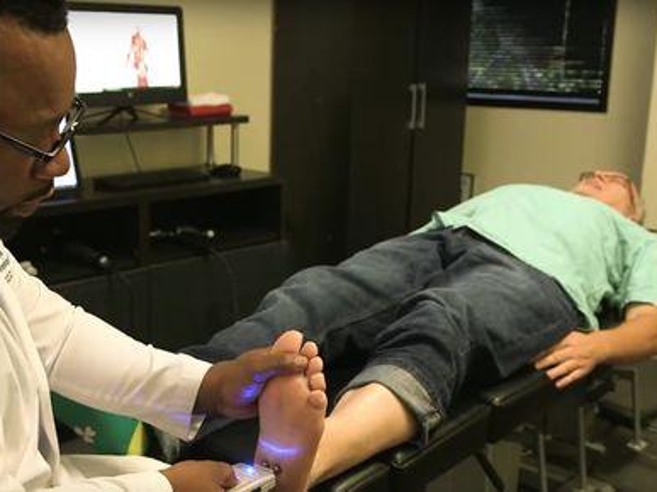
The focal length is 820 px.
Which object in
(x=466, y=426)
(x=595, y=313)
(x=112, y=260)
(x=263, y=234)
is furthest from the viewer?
(x=263, y=234)

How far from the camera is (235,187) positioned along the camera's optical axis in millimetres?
2743

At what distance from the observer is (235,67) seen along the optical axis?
10.4ft

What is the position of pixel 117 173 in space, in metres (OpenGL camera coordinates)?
(-0.74, 0.25, -2.83)

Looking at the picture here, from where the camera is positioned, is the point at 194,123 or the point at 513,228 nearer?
the point at 513,228

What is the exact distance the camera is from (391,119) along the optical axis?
3373 mm

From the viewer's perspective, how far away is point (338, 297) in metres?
1.75

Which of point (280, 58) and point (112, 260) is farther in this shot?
point (280, 58)

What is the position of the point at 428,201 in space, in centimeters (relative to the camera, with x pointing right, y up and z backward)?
(44, 20, -364)

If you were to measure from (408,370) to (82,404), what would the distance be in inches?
22.4

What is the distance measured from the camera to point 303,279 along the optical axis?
178 centimetres

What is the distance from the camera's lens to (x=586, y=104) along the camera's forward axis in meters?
3.67

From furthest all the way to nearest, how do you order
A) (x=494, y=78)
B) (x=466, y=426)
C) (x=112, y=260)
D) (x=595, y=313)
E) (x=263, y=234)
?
(x=494, y=78)
(x=263, y=234)
(x=112, y=260)
(x=595, y=313)
(x=466, y=426)

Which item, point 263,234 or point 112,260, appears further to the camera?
point 263,234

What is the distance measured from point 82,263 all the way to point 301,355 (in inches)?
57.8

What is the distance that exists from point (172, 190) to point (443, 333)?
127 cm

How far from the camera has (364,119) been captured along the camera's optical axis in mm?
3259

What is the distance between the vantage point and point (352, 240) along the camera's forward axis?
11.2 ft

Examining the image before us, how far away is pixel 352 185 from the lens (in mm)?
3320

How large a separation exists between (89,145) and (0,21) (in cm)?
210

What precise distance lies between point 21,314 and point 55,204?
4.53 ft

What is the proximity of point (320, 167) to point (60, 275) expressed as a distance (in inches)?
52.4

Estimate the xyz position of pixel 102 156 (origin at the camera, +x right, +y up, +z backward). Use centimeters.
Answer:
(-78, 31, -279)
